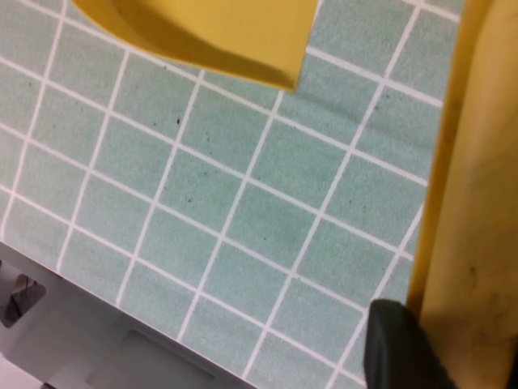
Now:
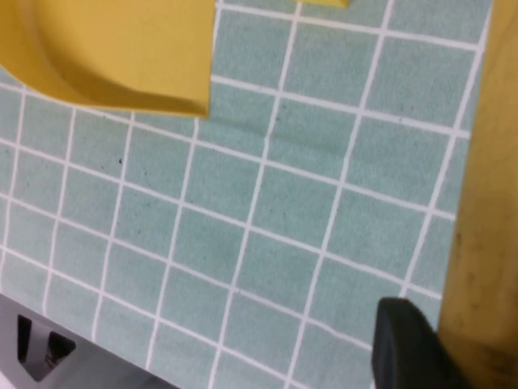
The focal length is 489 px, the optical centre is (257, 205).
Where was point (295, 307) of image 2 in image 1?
[359, 301]
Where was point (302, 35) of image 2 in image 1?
[423, 23]
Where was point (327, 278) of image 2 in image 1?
[399, 277]
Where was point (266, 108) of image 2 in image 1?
[366, 94]
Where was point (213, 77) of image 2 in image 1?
[309, 48]
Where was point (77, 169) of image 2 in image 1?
[121, 121]
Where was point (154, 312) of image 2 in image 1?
[196, 285]
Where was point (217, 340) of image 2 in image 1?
[264, 322]
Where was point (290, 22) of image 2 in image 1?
[412, 6]
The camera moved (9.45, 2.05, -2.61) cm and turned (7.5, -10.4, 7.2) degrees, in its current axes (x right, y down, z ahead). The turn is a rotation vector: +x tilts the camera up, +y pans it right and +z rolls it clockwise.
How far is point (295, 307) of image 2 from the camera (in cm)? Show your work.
Match in image 1: (359, 301)
Lens distortion: small
Without the rotation = (359, 301) rotated by (-7.5, 10.4, -7.2) degrees = (479, 357)
Parallax in x = 479 - 295 = 184 px
Pixels from centre = 479 - 257 = 222 px
Depth = (focal length * move right - pixels from centre * move ahead) / parallax = (489 * 9.45 - 222 * (-2.61)) / 184 = (4621.05 - (-579.42)) / 184 = 5200.47 / 184 = 28.3 cm
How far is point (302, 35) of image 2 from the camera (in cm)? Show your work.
Match in image 1: (423, 23)
Lens distortion: small
Without the rotation = (423, 23) rotated by (-7.5, 10.4, -7.2) degrees = (498, 57)
Parallax in x = 498 - 302 = 196 px
Pixels from centre = 498 - 257 = 241 px
Depth = (focal length * move right - pixels from centre * move ahead) / parallax = (489 * 9.45 - 241 * (-2.61)) / 196 = (4621.05 - (-629.01)) / 196 = 5250.06 / 196 = 26.8 cm
